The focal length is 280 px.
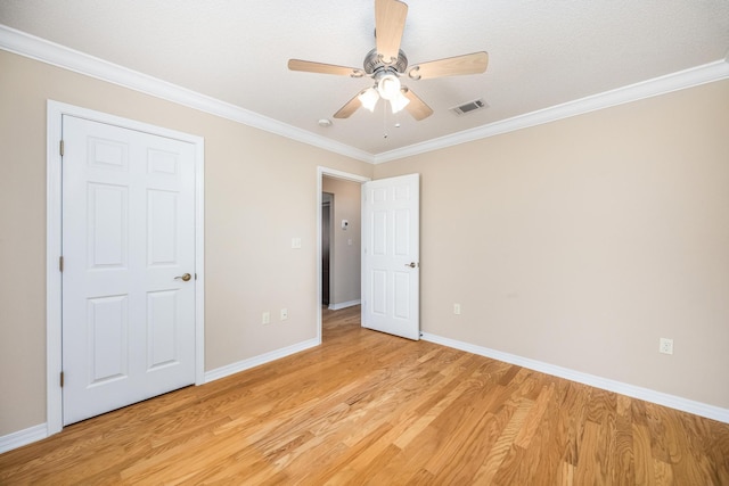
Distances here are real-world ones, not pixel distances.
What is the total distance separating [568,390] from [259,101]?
11.8 ft

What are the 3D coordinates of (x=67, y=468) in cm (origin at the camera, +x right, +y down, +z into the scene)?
(-161, 123, 155)

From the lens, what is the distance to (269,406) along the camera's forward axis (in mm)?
2127

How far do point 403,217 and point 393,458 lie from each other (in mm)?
2540

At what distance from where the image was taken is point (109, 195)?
2.02 metres

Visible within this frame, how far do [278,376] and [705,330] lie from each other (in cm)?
332

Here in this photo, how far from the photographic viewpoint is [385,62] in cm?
147

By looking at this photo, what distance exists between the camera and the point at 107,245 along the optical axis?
6.63 feet

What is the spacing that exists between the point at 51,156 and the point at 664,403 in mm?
4611

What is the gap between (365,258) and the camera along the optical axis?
4.04m

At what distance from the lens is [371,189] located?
3.91 meters

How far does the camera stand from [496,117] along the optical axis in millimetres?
2801

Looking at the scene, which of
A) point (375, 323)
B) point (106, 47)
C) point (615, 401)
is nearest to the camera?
point (106, 47)

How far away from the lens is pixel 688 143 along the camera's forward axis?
208 cm

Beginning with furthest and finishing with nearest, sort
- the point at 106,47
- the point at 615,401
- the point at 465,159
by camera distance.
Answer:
the point at 465,159, the point at 615,401, the point at 106,47

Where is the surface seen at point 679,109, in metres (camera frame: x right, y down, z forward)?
(2.33, -0.99, 2.11)

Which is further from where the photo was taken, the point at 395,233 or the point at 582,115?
the point at 395,233

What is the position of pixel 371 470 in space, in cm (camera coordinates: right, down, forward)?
(4, 123, 154)

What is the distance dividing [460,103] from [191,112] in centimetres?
231

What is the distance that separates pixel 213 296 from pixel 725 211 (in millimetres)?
3947

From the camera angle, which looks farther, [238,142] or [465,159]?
[465,159]

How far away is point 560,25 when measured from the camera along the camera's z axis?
1.60 metres

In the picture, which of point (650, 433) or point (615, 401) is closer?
point (650, 433)
